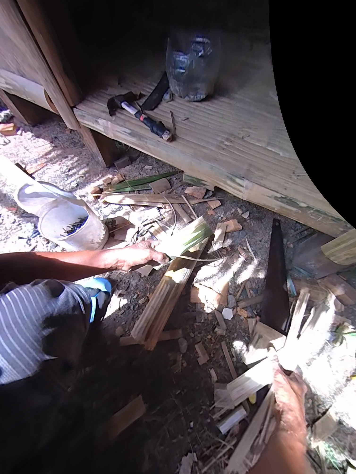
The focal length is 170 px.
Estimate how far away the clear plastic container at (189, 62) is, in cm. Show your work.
Opposite edges: (193, 32), (193, 101)
True size ≈ 22.7 cm
Apparent size = 101 - 32 = 69 px
Depth = focal length × true size / apparent size = 170 × 22.7 / 69 = 55.9 cm
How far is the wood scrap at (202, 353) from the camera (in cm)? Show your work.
Opposite edges: (196, 343), (204, 363)
True size ≈ 6.1 cm
Apparent size = √((204 - 196)² + (363 - 343)²) = 22 px
Depth = focal length × true size / apparent size = 170 × 6.1 / 22 = 47.1 cm
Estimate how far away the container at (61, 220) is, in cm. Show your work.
Opposite edges: (16, 191), (106, 242)
True size ≈ 31.6 cm
Apparent size = √((106 - 16)² + (242 - 191)²) = 103 px
Depth = focal length × true size / apparent size = 170 × 31.6 / 103 = 52.2 cm
